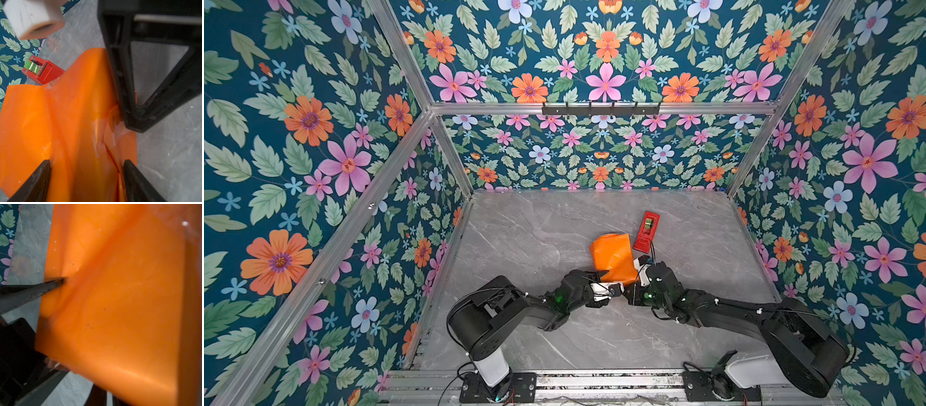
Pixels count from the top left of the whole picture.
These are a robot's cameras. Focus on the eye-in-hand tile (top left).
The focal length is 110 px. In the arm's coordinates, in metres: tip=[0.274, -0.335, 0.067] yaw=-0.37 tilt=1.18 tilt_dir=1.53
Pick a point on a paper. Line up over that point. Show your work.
Paper: at (63, 113)
Going straight down, the gripper lands at: (86, 167)
Offset right in the picture ≈ -0.004 m
Offset up in the picture ≈ 0.037 m
Picture right, in the arm's axes = (cos(yaw), sin(yaw)) = (cos(-0.37), sin(-0.37)) = (0.932, -0.362)
Picture up, in the arm's axes = (-sin(yaw), cos(yaw)) = (0.362, 0.932)
Move = offset right × picture right + offset up × picture up = -0.004 × (0.932, -0.362) + 0.037 × (0.362, 0.932) = (0.010, 0.036) m
Goal = tip + move = (0.274, -0.335) + (0.010, 0.036) = (0.284, -0.299) m
Length of the move = √(0.010² + 0.036²) = 0.037 m
Already lined up (within 0.02 m)? 0.037 ≥ 0.02, so no
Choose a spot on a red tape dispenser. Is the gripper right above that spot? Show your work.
Red tape dispenser: at (43, 71)
Going straight down, the gripper lands at: (86, 167)
Offset right in the picture ≈ -0.102 m
Offset up in the picture ≈ 0.171 m
Picture right, in the arm's axes = (cos(yaw), sin(yaw)) = (cos(-0.37), sin(-0.37)) = (0.932, -0.362)
Picture up, in the arm's axes = (-sin(yaw), cos(yaw)) = (0.362, 0.932)
Move = offset right × picture right + offset up × picture up = -0.102 × (0.932, -0.362) + 0.171 × (0.362, 0.932) = (-0.033, 0.196) m
Goal = tip + move = (0.274, -0.335) + (-0.033, 0.196) = (0.241, -0.139) m
Length of the move = √((-0.033)² + 0.196²) = 0.199 m
Lined up (within 0.02 m)? 0.199 ≥ 0.02, so no
